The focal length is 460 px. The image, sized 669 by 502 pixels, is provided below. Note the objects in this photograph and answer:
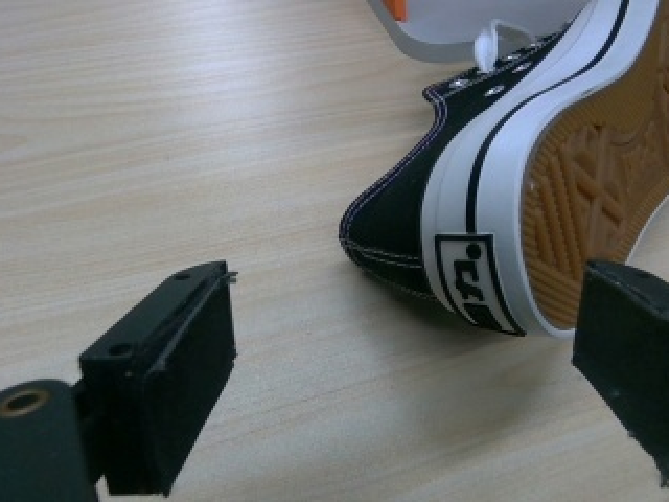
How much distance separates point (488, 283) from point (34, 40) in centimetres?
28.7

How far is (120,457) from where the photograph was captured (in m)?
0.068

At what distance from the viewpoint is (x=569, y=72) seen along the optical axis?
0.468 feet

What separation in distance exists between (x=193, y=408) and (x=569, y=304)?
9.7 centimetres

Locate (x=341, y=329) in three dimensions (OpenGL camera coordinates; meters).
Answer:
(0.003, -0.028, -0.164)

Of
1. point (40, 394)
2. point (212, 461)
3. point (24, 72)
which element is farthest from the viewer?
point (24, 72)

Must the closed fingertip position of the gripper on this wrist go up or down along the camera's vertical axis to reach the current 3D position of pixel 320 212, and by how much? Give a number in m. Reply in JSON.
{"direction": "up", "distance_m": 0.024}

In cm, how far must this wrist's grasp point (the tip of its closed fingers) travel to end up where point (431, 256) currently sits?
1.9

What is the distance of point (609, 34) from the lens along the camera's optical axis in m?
0.154

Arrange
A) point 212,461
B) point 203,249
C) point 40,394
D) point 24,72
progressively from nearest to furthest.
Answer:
point 40,394 < point 212,461 < point 203,249 < point 24,72

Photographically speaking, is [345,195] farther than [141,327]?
Yes

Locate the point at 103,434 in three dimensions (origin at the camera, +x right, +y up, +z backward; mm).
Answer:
(-33, -26, -67)

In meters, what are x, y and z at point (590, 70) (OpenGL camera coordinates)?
(0.084, 0.059, -0.141)

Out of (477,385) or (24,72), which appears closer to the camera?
(477,385)

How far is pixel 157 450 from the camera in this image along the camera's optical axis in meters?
0.068

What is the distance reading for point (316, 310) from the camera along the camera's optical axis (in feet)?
0.551

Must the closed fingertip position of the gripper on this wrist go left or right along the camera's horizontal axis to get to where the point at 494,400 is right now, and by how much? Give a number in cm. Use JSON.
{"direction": "right", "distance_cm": 3.6}

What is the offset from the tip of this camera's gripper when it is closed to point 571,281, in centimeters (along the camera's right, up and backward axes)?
(4.8, -0.1, -1.0)

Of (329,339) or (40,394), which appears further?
(329,339)

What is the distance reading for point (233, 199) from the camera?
0.199 m

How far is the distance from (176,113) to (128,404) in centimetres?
19.7

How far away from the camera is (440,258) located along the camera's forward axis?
0.412 feet

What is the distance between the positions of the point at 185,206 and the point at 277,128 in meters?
0.064

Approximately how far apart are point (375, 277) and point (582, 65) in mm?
103

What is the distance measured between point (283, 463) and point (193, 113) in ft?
0.568

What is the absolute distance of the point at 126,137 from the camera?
0.725 feet

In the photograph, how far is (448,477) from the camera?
0.443 feet
